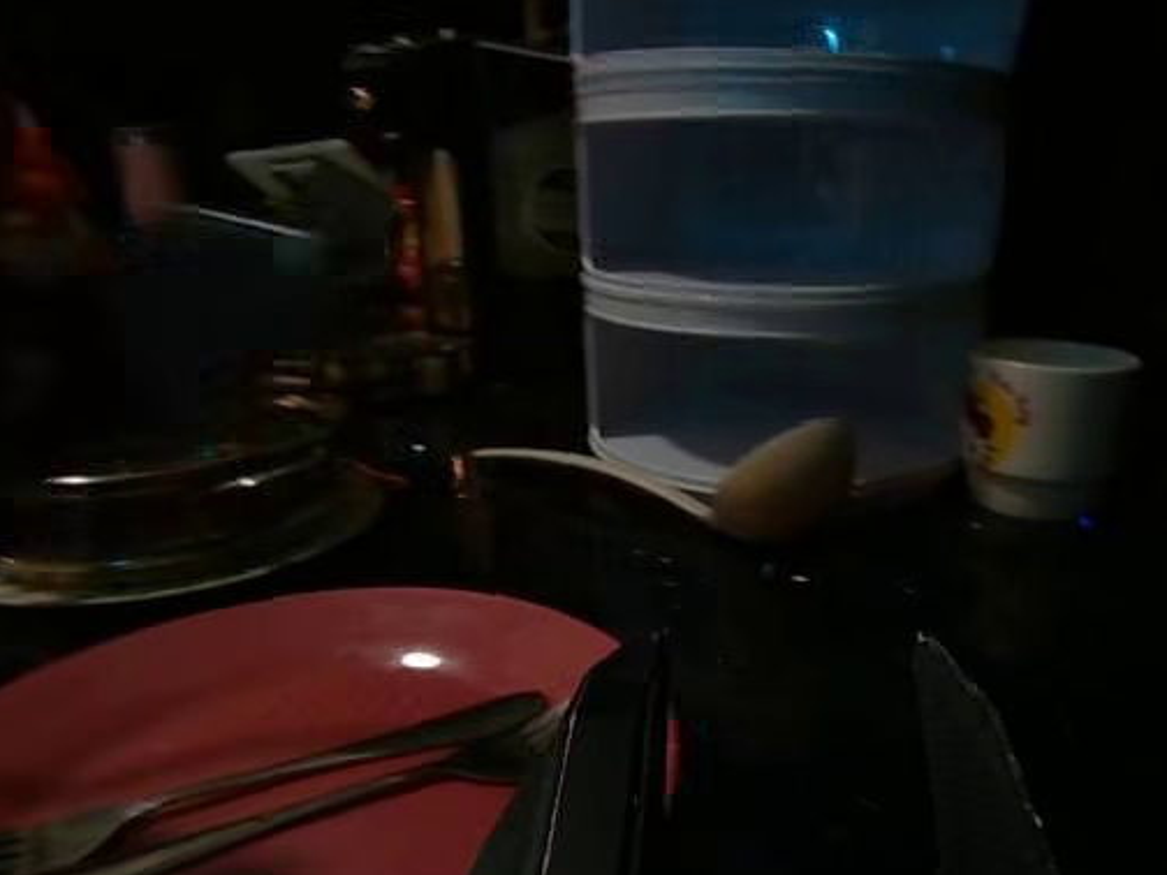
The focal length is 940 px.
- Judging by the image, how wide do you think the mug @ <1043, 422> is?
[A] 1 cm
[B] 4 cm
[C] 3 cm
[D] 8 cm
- [D]
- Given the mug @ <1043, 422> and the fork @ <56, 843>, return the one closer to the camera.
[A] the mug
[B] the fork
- [B]
